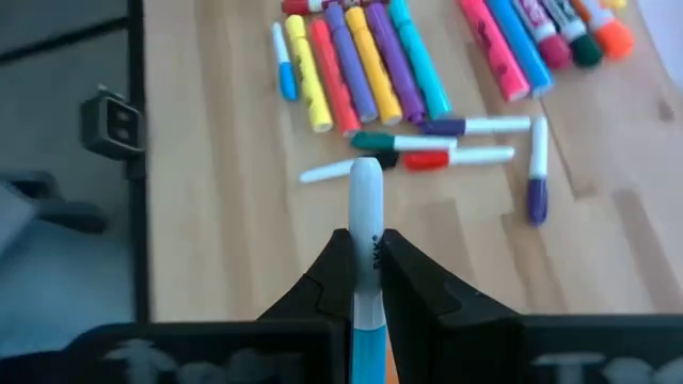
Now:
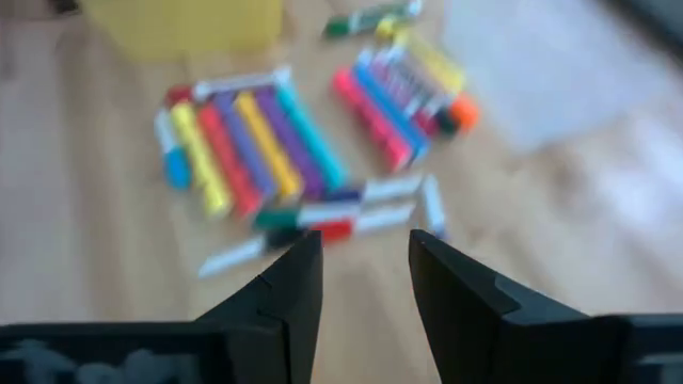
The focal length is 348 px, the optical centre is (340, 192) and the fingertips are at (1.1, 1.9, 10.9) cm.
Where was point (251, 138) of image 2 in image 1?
[356, 56]
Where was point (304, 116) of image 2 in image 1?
[415, 34]
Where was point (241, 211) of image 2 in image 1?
[341, 130]
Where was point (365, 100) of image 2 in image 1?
[486, 20]
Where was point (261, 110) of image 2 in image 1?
[371, 24]
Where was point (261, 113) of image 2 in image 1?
[371, 28]
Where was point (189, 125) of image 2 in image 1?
[300, 38]
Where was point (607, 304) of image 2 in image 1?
out of view
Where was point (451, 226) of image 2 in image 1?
[555, 177]
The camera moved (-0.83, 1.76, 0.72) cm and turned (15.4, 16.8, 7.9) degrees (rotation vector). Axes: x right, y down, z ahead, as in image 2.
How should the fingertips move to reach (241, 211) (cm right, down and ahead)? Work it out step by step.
Match in image 1: (341, 130)
Lens distortion: small
Without the rotation = (341, 130) rotated by (-15.4, -16.8, -7.9) degrees = (234, 232)
Parallax in y = 232 − 211 = 21 px
Pixels from centre = 232 − 192 = 40 px
Depth = (focal length × move down − pixels from centre × move ahead) ÷ parallax = (348 × 1.76 − 40 × 0.72) ÷ 21 = (612.48 − 28.8) ÷ 21 = 583.68 ÷ 21 = 27.8 cm
Right of the camera = (x − centre x) × depth ÷ focal length = (241 − 340) × 27.8 ÷ 348 = -7.9 cm
Down from the camera = (y − centre y) × depth ÷ focal length = (211 − 192) × 27.8 ÷ 348 = 1.5 cm
Offset = (right, down, depth) − fingertips = (-7.9, 1.5, 27.8) − (1.1, 1.9, 10.9) = (-9.0, -0.4, 16.9) cm
Would closing now pinch that exact spot? no
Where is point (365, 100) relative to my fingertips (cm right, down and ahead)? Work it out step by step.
Match in image 1: (486, 20)
Lens distortion: small, but the shift is too small to rely on once the turn is undone
Depth by eye ≈ 33.9 cm
Right of the camera = (x − centre x) × depth ÷ focal length = (365 − 340) × 33.9 ÷ 348 = 2.4 cm
Down from the camera = (y − centre y) × depth ÷ focal length = (100 − 192) × 33.9 ÷ 348 = -9.0 cm
Offset = (right, down, depth) − fingertips = (2.4, -9.0, 33.9) − (1.1, 1.9, 10.9) = (1.3, -10.9, 23.0) cm
Would closing now pinch that exact spot? no
